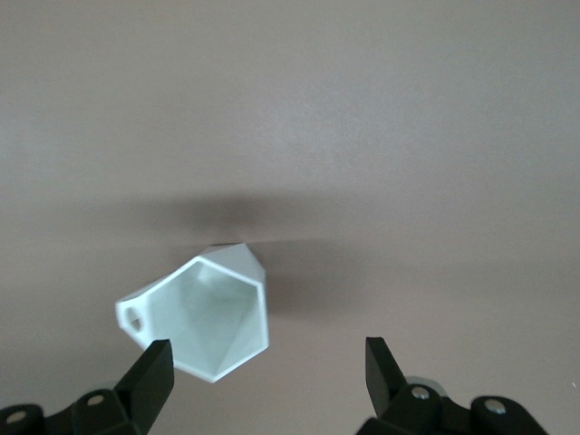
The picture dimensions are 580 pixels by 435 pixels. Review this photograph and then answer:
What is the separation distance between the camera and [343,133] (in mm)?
300

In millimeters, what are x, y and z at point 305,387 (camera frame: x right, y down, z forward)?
(13, 163, 339)

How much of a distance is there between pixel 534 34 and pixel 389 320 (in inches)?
10.77

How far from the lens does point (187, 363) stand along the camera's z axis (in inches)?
9.29

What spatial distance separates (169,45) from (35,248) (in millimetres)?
217

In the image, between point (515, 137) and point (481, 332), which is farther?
point (481, 332)

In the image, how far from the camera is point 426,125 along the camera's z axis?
299 millimetres

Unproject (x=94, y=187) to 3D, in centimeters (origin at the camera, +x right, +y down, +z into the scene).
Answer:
(-17.4, -2.8, 30.7)

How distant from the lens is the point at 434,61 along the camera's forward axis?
0.954 ft

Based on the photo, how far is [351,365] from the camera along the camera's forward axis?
33.5 centimetres

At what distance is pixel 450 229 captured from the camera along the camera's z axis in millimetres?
314

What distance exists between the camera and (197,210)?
311 mm

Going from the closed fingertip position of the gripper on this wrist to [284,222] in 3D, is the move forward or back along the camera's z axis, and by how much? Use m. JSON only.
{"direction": "forward", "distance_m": 0.149}

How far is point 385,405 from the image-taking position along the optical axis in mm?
115

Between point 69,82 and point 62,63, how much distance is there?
0.01m

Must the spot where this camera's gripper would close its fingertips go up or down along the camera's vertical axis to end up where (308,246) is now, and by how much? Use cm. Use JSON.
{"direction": "up", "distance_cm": 3.5}

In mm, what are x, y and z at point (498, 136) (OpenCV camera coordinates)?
(179, -71, 301)

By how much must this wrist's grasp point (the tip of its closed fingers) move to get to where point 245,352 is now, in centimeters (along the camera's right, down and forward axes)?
(-2.3, 3.5, 8.6)

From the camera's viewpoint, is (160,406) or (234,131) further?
(234,131)

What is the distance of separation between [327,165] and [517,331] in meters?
0.24

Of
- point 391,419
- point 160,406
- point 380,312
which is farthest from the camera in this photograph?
point 380,312

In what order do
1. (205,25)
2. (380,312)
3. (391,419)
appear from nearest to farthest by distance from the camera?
(391,419) → (205,25) → (380,312)

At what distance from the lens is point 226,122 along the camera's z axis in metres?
0.30

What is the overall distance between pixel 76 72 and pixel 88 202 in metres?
0.11

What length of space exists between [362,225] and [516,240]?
142mm

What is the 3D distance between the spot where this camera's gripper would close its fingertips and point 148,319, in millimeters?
113

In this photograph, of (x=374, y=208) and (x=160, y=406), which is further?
(x=374, y=208)
